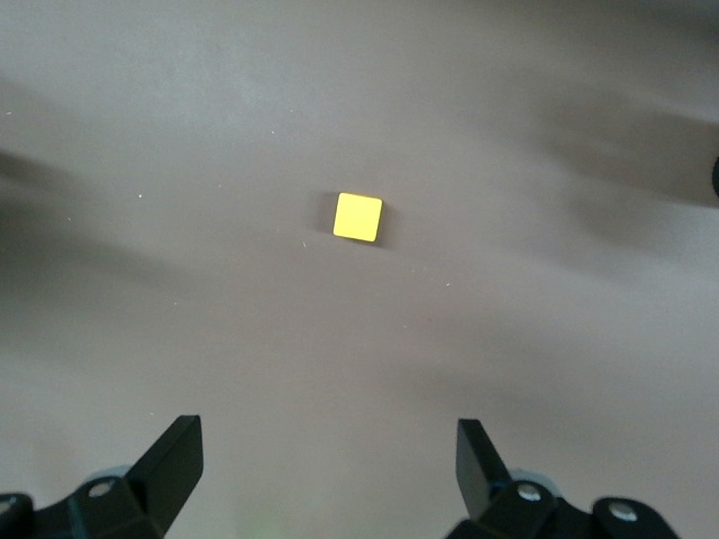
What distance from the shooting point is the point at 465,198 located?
0.543 m

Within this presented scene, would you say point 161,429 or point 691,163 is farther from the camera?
point 161,429

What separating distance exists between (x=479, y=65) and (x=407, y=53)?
86 mm

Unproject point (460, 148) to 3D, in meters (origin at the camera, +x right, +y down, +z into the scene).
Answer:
(0.120, -0.150, 0.531)

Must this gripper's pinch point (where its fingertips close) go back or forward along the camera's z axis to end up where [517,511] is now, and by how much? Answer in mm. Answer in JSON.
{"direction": "back", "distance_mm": 66}

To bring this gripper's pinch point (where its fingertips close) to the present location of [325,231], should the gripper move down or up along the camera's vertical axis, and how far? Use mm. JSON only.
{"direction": "up", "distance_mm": 110}

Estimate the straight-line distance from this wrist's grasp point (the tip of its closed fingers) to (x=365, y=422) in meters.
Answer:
0.470

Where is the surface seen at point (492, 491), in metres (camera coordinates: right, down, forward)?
(0.034, 0.058, 0.113)

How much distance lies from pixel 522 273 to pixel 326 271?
254mm

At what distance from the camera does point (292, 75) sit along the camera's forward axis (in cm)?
52.2

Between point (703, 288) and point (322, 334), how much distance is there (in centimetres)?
49.7

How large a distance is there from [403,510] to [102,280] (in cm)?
53.5

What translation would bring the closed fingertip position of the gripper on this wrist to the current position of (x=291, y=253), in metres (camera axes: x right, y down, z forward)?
(-0.081, -0.083, 0.401)

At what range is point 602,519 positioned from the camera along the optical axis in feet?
0.309

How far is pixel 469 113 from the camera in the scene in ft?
1.715

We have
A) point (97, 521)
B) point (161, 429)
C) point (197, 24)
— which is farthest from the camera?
point (161, 429)

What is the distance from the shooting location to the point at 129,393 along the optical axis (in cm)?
61.4

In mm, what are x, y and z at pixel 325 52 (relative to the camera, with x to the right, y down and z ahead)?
(-44, -261, 516)

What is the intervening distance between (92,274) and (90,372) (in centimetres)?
14.3

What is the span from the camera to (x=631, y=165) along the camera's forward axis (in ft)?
1.730

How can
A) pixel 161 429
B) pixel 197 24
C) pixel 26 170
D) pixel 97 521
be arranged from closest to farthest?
pixel 97 521, pixel 197 24, pixel 26 170, pixel 161 429

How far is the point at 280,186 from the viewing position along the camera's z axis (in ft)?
1.801

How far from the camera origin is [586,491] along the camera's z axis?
0.615 meters

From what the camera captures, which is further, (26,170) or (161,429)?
(161,429)

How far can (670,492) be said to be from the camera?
2.003 feet

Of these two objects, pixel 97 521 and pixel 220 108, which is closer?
pixel 97 521

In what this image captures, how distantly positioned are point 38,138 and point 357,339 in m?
0.484
